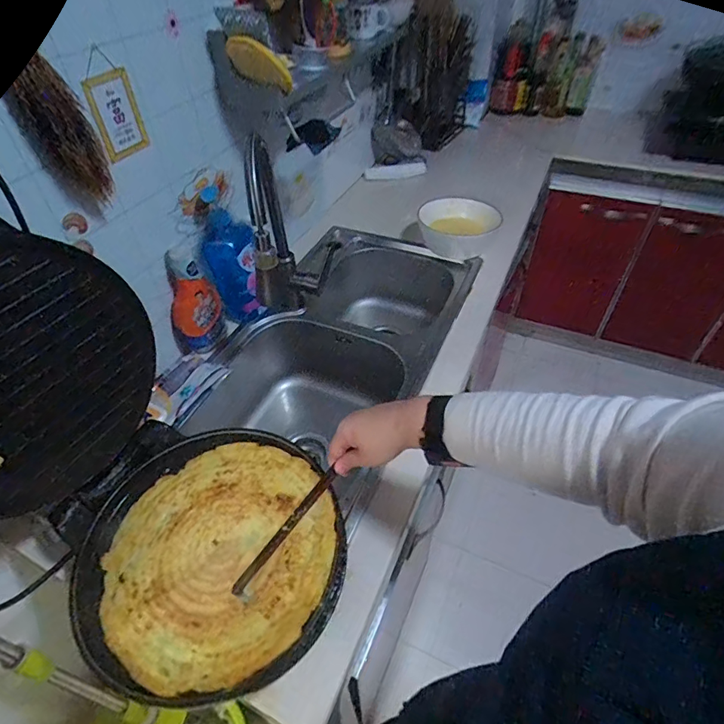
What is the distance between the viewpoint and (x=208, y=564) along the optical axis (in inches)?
21.36

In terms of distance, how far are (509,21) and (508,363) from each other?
4.370 ft

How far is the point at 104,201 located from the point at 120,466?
0.362 meters

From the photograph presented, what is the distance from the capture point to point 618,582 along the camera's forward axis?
0.867 feet

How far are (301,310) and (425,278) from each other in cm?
36.9

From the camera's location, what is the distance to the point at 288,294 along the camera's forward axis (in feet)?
3.066

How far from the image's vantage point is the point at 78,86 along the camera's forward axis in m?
0.535

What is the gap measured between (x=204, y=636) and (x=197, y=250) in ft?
1.969

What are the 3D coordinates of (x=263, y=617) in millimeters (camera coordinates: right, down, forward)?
(-111, 285, 511)

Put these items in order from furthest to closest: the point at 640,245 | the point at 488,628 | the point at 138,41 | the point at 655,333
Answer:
the point at 655,333, the point at 640,245, the point at 488,628, the point at 138,41

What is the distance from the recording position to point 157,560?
1.827 feet

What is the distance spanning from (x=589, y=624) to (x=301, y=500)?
0.400 m

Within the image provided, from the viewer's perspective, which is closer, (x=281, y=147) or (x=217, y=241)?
(x=217, y=241)

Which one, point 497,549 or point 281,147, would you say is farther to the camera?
point 497,549

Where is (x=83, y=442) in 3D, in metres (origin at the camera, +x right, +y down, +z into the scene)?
(-0.356, 0.103, 0.574)

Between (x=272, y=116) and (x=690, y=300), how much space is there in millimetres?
1771

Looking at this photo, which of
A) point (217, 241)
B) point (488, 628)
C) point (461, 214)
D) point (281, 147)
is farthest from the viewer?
point (488, 628)

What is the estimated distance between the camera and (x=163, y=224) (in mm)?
731

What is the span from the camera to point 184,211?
2.480ft

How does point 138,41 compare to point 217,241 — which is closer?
point 138,41

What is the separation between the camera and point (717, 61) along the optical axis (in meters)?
1.034

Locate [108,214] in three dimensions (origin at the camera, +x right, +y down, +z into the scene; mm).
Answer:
(-358, -209, 625)

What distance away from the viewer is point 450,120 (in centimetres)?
149.5
